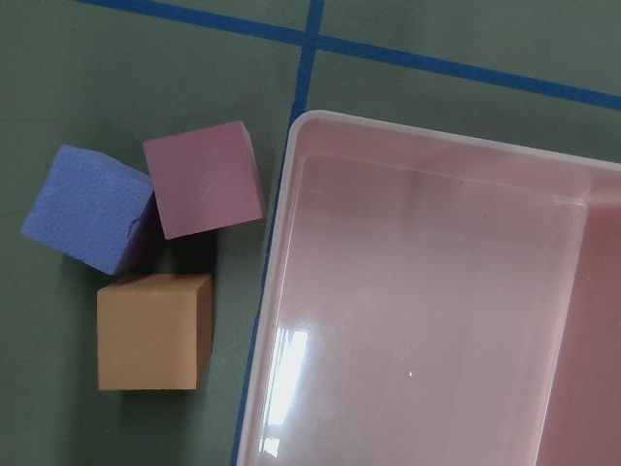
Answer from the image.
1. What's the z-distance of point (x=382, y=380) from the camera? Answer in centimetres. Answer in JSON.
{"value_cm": 33.4}
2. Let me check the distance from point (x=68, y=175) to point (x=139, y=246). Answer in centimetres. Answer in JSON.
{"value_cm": 5.8}
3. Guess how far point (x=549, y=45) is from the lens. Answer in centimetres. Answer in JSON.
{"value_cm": 32.5}
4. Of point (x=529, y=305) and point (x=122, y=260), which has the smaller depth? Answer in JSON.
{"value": "point (x=122, y=260)"}
